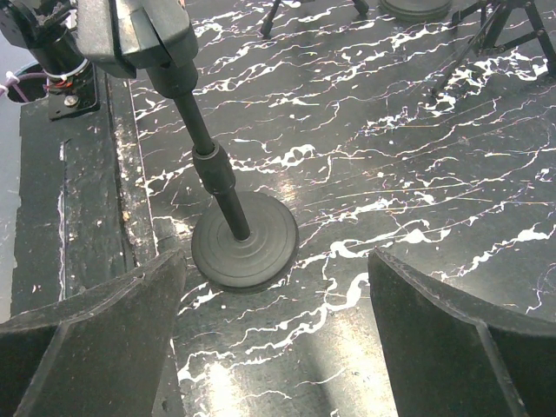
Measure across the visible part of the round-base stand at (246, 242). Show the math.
True size ≈ 10.8 cm
Edge pixels: (192, 242), (298, 242)
Apparent size = 298 - 192 = 106 px
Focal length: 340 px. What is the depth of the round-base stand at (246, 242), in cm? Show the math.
Depth = focal length * true size / apparent size = 340 * 10.8 / 106 = 34.6 cm
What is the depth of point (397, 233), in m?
0.34
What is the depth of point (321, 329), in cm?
30.5
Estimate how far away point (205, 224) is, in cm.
35.5
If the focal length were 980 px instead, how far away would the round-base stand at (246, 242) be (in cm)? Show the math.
Depth = focal length * true size / apparent size = 980 * 10.8 / 106 = 99.8 cm
